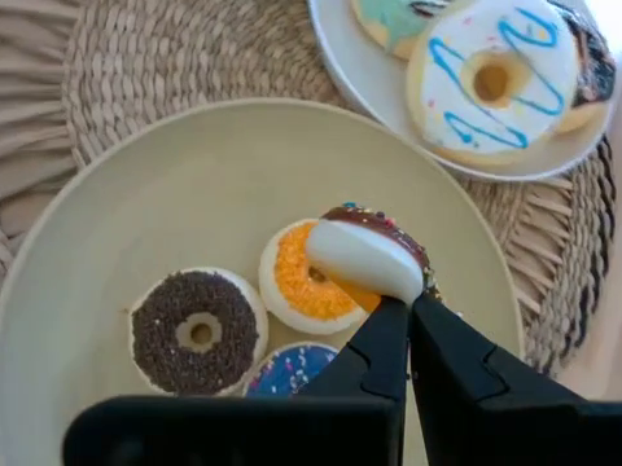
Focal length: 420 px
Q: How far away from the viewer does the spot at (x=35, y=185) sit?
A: 7.3 inches
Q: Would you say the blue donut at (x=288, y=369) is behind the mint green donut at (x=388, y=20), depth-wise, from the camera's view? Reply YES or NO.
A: NO
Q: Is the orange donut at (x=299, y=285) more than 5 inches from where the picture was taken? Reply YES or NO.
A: YES
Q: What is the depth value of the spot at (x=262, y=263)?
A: 6.9 inches
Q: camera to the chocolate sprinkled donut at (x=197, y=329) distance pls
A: 6.1 inches
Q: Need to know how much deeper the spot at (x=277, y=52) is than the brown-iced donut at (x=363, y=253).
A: 5.2 inches
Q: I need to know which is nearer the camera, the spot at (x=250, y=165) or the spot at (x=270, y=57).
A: The spot at (x=250, y=165)
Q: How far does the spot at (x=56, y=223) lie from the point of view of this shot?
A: 6.1 inches
